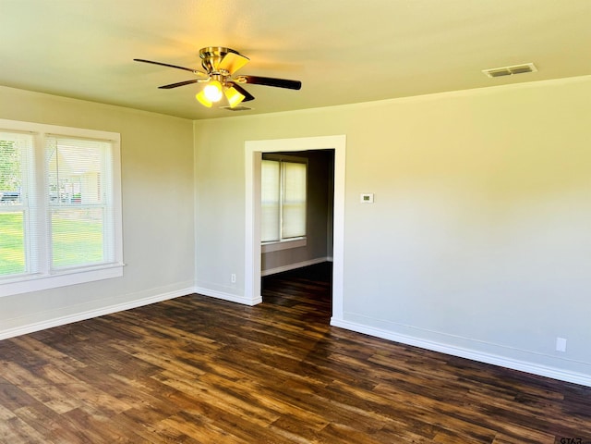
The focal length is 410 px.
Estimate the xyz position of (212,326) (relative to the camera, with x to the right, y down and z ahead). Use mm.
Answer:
(-943, 1186, 4645)

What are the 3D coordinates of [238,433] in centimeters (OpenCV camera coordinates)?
(-37, 136, 262)

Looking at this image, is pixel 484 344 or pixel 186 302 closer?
pixel 484 344

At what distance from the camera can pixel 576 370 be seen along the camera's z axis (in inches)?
132

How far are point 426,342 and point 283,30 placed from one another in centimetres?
319

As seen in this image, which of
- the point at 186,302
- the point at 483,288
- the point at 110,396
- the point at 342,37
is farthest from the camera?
the point at 186,302

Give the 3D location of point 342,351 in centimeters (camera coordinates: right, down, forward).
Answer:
(46, 126, 397)

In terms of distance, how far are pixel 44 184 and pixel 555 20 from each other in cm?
464

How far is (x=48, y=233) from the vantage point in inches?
173

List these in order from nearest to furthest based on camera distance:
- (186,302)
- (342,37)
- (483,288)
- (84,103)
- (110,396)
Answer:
(342,37) < (110,396) < (483,288) < (84,103) < (186,302)

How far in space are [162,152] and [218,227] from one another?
1255 millimetres

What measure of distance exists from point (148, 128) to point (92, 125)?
2.33 ft

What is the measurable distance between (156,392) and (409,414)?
1.89m

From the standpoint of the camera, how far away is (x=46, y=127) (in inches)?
169

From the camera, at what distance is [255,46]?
262 centimetres

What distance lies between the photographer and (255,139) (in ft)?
17.2

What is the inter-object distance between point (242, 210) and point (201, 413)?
301cm

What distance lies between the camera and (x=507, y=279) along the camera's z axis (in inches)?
142

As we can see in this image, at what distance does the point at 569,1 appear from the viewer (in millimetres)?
1943

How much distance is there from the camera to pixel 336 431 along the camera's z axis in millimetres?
2650

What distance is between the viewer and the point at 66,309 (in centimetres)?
461

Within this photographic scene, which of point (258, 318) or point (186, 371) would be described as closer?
point (186, 371)

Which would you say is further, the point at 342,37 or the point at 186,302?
the point at 186,302
